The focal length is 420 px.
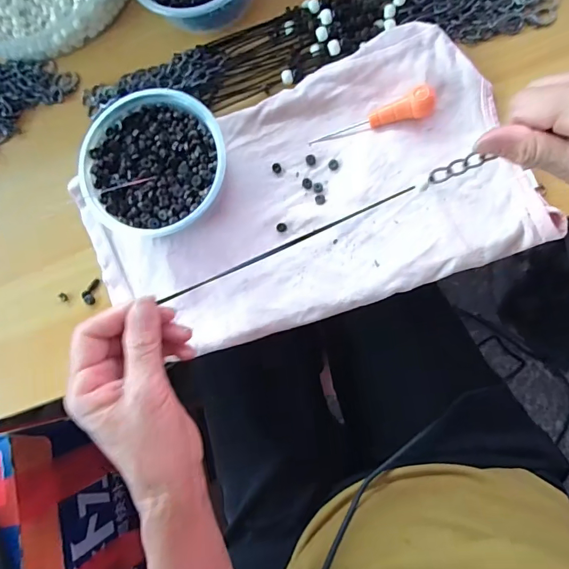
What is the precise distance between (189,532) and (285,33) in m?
0.381

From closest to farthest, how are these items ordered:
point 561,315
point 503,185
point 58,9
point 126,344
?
1. point 126,344
2. point 503,185
3. point 58,9
4. point 561,315

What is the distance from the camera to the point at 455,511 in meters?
0.321

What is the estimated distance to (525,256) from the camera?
2.481 ft

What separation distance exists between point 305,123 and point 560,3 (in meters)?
0.221

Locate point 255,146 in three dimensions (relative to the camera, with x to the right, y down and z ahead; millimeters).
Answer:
(-22, -114, 357)

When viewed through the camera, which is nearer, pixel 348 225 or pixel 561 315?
pixel 348 225

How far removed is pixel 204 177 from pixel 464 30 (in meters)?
0.238

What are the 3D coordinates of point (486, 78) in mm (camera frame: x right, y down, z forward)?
(160, -162, 326)

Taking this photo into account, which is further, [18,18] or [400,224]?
[18,18]

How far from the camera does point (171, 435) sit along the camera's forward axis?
26.2cm

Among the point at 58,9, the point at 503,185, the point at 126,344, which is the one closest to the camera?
the point at 126,344

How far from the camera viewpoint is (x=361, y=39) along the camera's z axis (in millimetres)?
338

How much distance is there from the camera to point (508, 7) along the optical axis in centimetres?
32.7

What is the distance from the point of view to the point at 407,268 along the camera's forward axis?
12.46 inches

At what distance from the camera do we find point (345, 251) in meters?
0.329

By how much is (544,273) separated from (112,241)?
0.738 metres

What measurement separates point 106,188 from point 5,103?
0.148 m

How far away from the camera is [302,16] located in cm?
35.2

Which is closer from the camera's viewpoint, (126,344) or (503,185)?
(126,344)

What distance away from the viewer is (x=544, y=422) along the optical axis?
0.749 m

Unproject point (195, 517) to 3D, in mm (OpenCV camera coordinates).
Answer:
(-56, 151, 269)

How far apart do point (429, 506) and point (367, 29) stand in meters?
0.388
